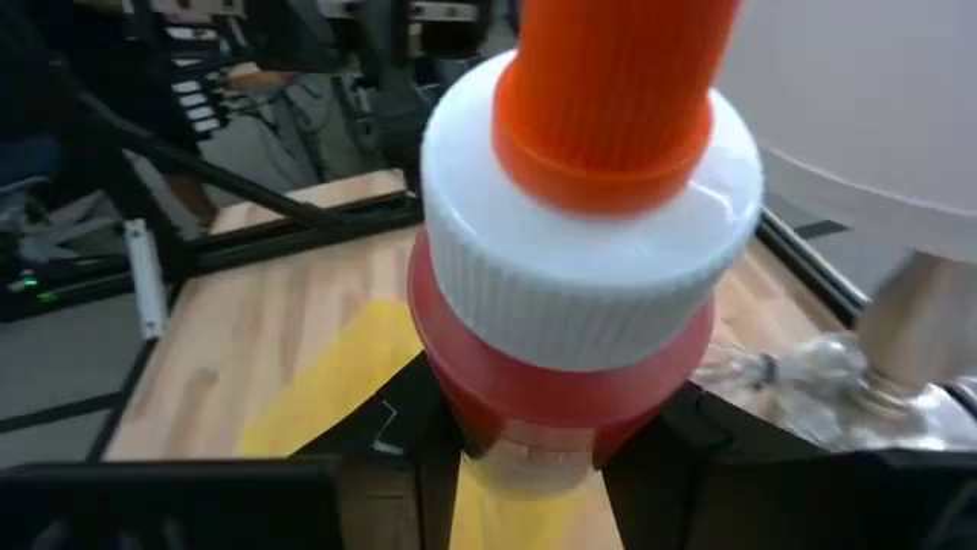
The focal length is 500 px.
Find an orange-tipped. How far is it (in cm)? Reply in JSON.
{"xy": [602, 104], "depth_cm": 3.6}
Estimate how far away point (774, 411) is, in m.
0.373
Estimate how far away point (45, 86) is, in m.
0.514
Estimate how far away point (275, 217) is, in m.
0.770
